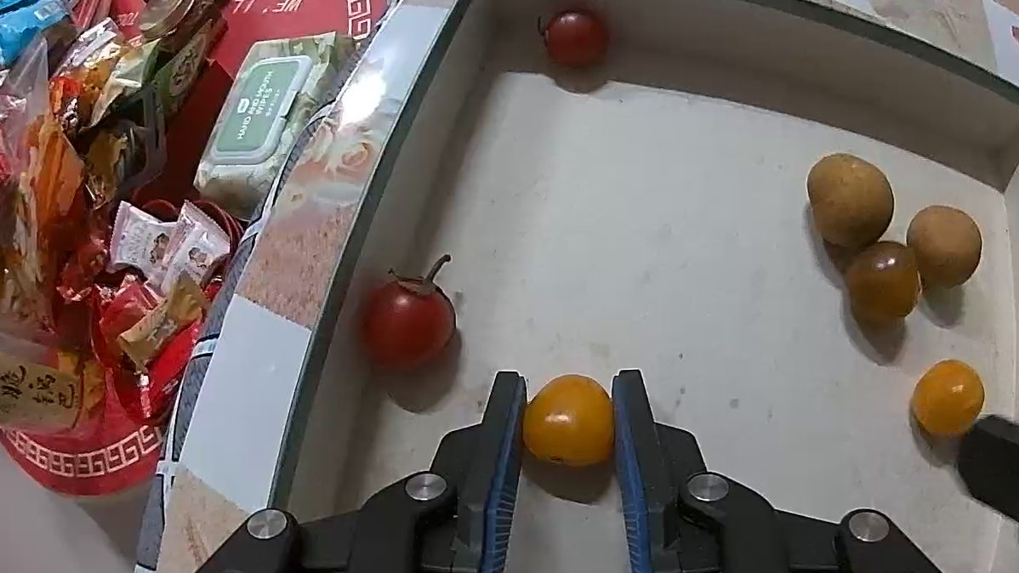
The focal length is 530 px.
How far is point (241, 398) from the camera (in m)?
0.137
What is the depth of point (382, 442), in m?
0.128
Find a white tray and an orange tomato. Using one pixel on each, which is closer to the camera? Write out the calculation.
White tray: pixel (651, 199), depth ≈ 15.1 cm
Orange tomato: pixel (567, 420), depth ≈ 11.1 cm
Depths: 11.1 < 15.1
Answer: orange tomato
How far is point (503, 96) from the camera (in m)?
0.166
